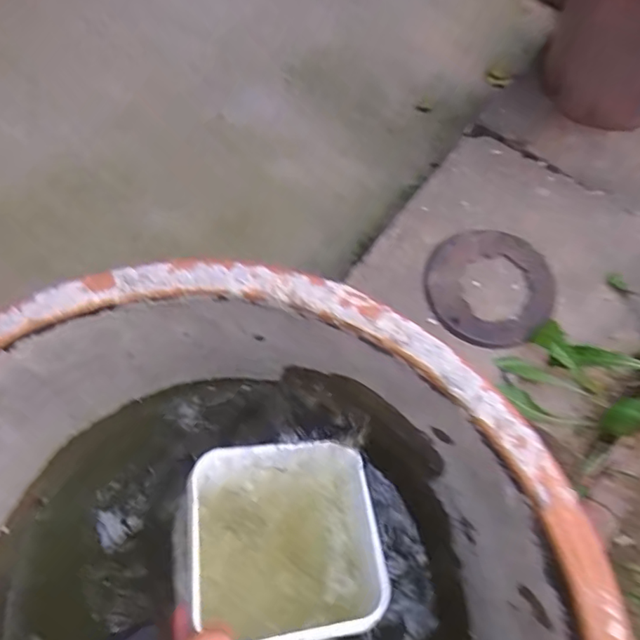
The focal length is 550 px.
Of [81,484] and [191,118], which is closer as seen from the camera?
[81,484]

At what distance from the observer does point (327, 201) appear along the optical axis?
54.15 inches

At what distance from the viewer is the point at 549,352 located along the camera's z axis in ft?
2.91

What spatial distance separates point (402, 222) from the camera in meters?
1.01

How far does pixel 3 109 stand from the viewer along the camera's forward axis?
140.3cm

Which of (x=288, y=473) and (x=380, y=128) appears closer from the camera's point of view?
(x=288, y=473)

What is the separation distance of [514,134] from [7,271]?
120.7 centimetres

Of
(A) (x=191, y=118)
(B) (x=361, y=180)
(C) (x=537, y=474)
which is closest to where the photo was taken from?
(C) (x=537, y=474)

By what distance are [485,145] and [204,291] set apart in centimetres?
78.2

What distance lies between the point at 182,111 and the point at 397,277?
89.2cm

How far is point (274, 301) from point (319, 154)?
3.348ft

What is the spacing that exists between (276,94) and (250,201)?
1.037 ft

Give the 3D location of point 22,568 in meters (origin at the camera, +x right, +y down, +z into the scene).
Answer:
(-0.370, 0.308, 0.680)

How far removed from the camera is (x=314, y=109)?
1445 millimetres

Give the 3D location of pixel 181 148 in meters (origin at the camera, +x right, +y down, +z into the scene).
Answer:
(-0.376, -0.466, 1.483)

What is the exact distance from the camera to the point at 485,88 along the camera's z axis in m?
1.36

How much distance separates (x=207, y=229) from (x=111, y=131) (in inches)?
15.54

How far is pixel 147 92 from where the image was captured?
1.54m

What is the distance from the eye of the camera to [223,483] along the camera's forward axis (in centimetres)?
64.0

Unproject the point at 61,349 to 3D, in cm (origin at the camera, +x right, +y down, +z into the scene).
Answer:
(-23.9, 2.8, 50.5)

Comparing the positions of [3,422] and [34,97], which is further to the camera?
[34,97]

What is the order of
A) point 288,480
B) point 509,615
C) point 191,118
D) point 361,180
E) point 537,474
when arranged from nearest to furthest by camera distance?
1. point 537,474
2. point 509,615
3. point 288,480
4. point 361,180
5. point 191,118

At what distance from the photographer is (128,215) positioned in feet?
4.61
